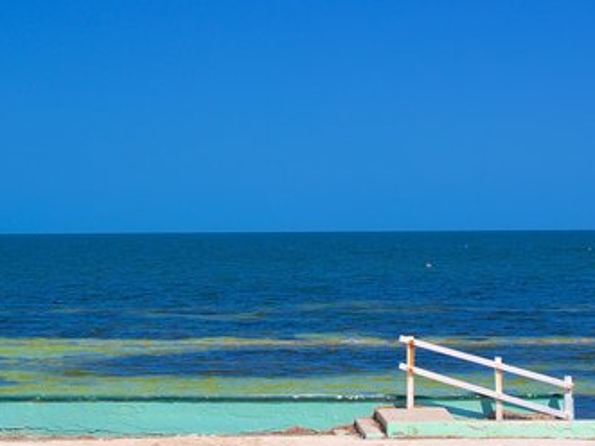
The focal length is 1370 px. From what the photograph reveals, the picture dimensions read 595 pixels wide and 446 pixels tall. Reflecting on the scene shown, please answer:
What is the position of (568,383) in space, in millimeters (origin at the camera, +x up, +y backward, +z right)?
(-1863, -16088, 3115)

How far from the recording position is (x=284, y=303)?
52.1m

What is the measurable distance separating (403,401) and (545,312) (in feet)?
102

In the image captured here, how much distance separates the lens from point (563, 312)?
47.1m

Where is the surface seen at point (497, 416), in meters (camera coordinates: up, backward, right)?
(-2.21, -15.84, 2.26)

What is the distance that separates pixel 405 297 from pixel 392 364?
84.5 feet

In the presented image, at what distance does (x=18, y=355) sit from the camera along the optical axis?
32.1 m

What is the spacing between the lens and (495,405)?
1621cm

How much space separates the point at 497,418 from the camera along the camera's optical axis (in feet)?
51.7

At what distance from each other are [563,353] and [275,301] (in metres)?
22.1

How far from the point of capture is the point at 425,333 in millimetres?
38600

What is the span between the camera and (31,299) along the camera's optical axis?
54.0m

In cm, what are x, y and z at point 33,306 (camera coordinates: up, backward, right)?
(-310, -4990, -978)

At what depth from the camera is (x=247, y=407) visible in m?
16.1

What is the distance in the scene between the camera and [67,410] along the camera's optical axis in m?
15.7
